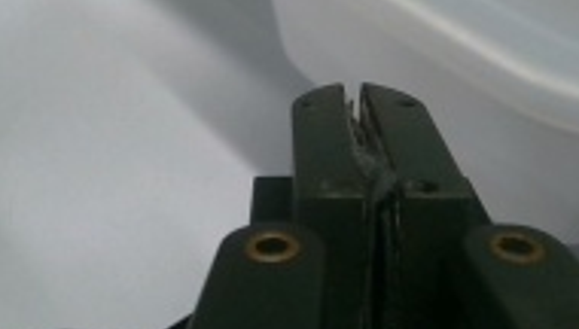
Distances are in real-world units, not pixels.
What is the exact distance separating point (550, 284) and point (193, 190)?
0.480ft

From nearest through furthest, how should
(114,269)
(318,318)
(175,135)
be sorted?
1. (318,318)
2. (114,269)
3. (175,135)

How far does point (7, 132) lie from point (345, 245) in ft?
0.585

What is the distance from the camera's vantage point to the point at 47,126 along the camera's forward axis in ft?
0.732

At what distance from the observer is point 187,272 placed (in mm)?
188

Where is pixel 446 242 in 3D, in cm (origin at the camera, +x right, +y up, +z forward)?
(1.8, -0.9, 7.8)

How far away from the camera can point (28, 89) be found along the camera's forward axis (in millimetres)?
234

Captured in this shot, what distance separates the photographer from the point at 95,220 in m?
0.201

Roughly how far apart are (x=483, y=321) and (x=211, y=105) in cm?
16.3

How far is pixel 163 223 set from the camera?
0.646 feet

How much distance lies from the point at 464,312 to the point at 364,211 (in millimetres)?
16

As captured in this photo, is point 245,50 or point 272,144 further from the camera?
point 245,50

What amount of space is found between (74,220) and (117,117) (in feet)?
0.128

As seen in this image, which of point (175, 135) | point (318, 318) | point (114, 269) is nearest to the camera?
point (318, 318)

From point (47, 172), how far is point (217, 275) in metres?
0.161

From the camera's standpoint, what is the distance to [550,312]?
0.063 m

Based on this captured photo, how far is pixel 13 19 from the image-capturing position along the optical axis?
10.05 inches

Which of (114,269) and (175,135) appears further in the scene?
(175,135)

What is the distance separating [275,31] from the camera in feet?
0.771

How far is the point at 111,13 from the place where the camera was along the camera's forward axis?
251mm

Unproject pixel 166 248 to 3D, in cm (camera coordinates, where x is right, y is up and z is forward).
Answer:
(-3.5, -2.4, 19.3)

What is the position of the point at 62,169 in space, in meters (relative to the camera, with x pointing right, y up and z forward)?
(-0.072, -0.001, 0.213)
